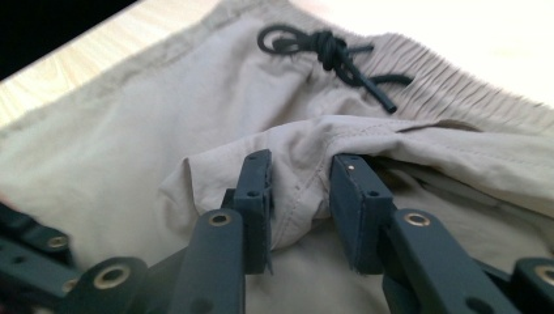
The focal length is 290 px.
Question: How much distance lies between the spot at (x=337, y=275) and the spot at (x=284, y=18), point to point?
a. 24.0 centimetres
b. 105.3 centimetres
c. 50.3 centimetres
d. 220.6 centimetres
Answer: a

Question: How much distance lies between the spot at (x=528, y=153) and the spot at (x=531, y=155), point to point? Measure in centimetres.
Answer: 0.1 centimetres

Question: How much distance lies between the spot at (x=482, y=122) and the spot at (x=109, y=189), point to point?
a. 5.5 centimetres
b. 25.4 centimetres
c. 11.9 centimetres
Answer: b

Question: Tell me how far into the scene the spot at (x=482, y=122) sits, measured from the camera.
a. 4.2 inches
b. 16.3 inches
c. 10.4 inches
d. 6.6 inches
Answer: d

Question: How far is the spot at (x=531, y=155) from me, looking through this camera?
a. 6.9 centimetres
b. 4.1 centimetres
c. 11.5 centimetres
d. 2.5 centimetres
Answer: c

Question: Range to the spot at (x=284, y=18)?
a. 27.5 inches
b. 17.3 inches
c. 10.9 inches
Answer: c

